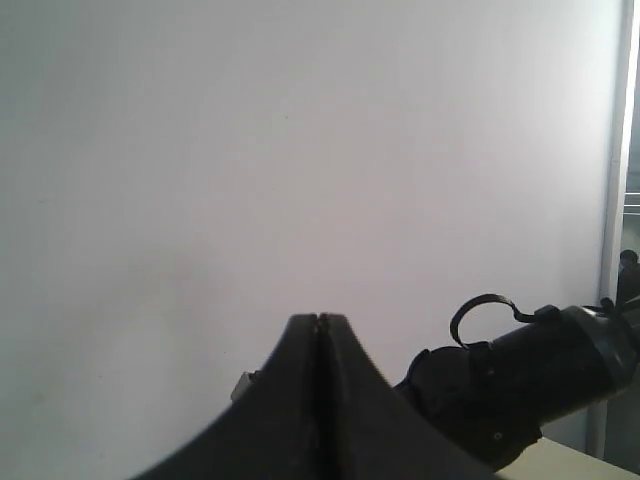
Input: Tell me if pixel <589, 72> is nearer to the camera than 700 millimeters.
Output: no
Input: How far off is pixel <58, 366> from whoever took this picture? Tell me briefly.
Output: The camera is separated from pixel <58, 366> by 592 millimeters.
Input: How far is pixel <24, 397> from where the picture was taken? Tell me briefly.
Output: From the viewpoint of this photo, pixel <24, 397> is 575 millimeters away.
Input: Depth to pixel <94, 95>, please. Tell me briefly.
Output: Pixel <94, 95> lies at roughly 586 millimeters from the camera.
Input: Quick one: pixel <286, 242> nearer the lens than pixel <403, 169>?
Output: yes
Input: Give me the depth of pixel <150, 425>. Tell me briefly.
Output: The distance between the lens and pixel <150, 425> is 665 millimeters.
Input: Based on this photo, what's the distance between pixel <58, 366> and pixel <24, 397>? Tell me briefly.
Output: In the real scene, pixel <58, 366> and pixel <24, 397> are separated by 47 millimeters, point to point.
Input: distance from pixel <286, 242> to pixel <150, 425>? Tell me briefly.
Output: Pixel <286, 242> and pixel <150, 425> are 312 millimeters apart.
